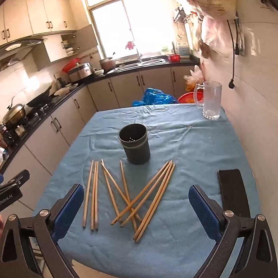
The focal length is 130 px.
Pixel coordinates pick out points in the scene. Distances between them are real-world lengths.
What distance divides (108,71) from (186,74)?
3.549 ft

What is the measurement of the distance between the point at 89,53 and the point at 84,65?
0.50m

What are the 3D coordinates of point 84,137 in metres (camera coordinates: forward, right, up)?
(0.590, -0.261, 0.011)

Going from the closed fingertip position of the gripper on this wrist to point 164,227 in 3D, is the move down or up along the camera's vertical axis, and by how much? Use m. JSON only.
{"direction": "down", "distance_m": 0.151}

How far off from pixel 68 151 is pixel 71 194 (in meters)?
0.51

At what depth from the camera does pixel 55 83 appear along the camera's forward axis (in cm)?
155.4

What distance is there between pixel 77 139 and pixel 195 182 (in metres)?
0.54

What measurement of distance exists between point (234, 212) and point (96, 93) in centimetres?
182.6

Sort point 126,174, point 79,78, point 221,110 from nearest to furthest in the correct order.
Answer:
point 126,174 < point 221,110 < point 79,78

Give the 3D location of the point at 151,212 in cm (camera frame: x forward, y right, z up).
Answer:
(27.1, 3.1, -17.2)

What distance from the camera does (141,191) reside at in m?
0.33

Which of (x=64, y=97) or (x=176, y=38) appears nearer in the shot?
(x=64, y=97)

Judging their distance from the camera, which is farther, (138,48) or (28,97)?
(138,48)

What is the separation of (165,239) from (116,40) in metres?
2.30

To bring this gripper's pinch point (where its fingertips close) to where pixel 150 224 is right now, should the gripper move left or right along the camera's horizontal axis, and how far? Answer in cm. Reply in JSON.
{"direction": "right", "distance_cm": 2.8}

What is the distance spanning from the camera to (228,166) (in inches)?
12.53

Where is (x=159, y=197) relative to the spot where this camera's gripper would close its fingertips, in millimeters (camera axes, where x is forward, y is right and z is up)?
(172, 52, -98)

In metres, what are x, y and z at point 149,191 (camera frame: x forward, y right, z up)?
(0.309, 0.027, -0.130)

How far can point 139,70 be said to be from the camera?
1.36 metres

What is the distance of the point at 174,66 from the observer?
1.26 metres

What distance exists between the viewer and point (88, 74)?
154.0 cm

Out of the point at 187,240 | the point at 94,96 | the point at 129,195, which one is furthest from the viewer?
the point at 94,96

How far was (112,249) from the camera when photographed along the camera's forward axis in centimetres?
21.0

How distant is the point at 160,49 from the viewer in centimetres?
159.0

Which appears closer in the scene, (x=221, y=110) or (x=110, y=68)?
(x=221, y=110)

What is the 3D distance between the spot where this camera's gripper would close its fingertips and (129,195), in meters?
0.23

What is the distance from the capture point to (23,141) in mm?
725
